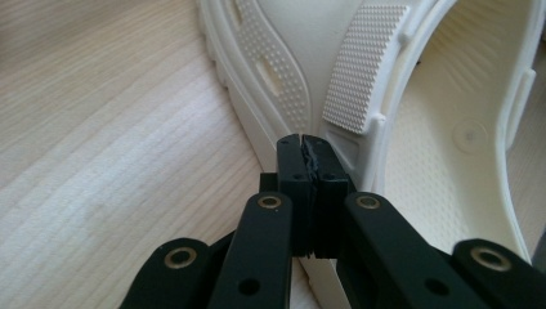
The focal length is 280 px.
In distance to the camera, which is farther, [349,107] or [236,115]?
[236,115]

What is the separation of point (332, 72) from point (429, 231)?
0.13 metres

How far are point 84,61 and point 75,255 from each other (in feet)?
0.29

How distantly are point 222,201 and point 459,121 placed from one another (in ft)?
0.49

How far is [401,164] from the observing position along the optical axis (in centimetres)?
17.3

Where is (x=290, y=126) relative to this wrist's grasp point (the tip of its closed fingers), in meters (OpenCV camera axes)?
(-0.003, -0.018, 0.006)

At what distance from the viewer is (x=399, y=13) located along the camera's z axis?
80mm

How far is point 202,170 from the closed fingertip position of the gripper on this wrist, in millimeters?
51

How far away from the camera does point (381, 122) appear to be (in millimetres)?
86

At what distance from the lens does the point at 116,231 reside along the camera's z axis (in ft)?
0.40

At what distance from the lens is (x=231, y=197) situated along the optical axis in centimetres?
13.8

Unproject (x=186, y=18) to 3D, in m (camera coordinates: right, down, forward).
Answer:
(-0.048, -0.075, 0.154)

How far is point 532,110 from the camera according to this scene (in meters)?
0.23

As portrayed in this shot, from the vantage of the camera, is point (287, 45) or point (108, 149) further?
point (108, 149)

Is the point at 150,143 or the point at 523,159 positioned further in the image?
the point at 523,159

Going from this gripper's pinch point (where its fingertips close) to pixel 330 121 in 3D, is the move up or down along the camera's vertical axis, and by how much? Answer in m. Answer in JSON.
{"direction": "up", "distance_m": 0.018}

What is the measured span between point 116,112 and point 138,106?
0.40 inches

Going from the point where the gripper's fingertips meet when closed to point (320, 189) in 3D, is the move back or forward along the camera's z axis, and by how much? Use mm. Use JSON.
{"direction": "back", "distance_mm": 32}

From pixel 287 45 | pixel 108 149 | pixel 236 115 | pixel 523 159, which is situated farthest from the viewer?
pixel 523 159

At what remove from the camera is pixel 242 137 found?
0.483ft

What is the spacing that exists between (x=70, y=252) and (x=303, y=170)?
104 millimetres

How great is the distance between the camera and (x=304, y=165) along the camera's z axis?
0.09 m

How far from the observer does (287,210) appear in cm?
7.1

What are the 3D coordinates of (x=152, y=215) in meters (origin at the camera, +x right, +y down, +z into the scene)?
(-0.054, 0.028, 0.126)

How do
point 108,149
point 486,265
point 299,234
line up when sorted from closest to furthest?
point 486,265 < point 299,234 < point 108,149

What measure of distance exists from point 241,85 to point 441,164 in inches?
5.30

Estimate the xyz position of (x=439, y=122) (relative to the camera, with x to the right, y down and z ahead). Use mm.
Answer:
(106, -20, 175)
